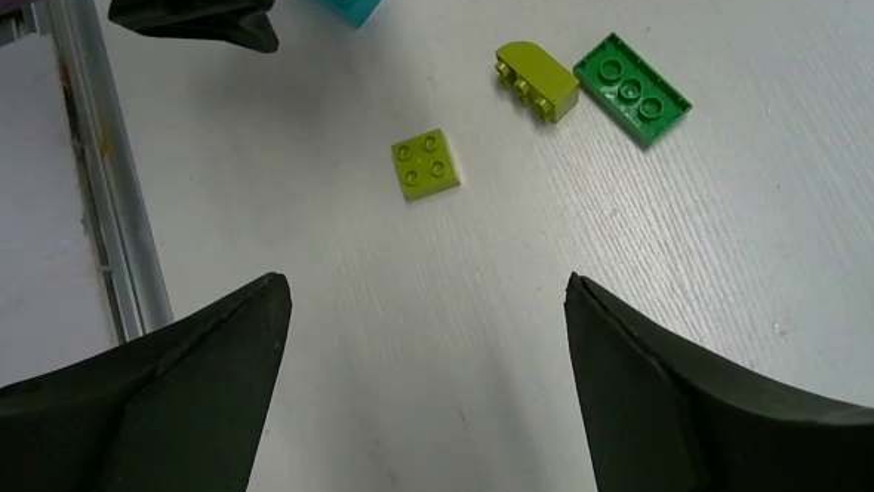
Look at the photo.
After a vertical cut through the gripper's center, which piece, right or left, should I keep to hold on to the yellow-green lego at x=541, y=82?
Right.
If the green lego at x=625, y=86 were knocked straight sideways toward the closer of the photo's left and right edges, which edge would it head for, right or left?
Right.
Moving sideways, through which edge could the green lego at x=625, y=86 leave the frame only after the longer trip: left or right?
Left.
